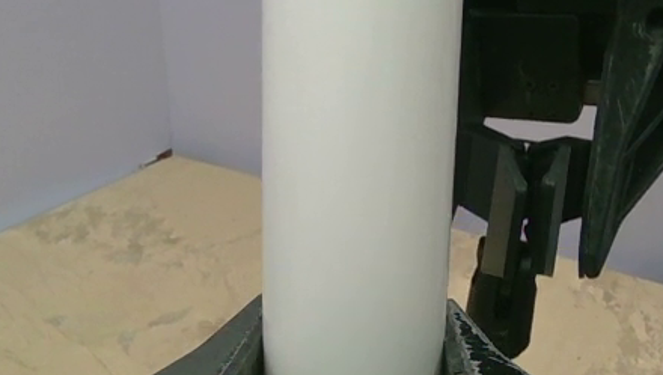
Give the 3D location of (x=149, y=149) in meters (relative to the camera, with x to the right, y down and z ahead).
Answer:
(-0.246, -0.051, 0.915)

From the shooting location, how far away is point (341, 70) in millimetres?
103

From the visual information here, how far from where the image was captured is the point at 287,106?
0.108 meters

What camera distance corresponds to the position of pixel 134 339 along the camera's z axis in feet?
1.800

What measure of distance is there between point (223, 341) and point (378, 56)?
0.056m

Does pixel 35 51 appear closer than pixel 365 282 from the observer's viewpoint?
No

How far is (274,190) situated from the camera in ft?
0.366

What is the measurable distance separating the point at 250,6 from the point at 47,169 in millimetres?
305

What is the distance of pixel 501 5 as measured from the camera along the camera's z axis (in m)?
0.243

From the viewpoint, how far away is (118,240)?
69.9 centimetres

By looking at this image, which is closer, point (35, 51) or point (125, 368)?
point (125, 368)

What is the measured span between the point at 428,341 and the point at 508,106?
0.173m

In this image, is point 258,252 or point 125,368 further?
point 258,252

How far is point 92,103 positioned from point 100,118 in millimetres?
23

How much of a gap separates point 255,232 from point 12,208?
0.894ft

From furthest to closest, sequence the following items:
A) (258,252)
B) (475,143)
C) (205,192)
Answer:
(205,192) → (258,252) → (475,143)

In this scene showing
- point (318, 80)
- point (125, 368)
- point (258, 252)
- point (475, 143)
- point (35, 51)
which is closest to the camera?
point (318, 80)

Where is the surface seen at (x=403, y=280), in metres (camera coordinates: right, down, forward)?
(0.012, 0.016, 0.107)

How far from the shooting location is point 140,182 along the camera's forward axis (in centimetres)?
83.4

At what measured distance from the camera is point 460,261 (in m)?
0.657

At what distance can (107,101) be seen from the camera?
0.837 metres

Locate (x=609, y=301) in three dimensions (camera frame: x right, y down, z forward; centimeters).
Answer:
(26.6, 11.0, 59.3)
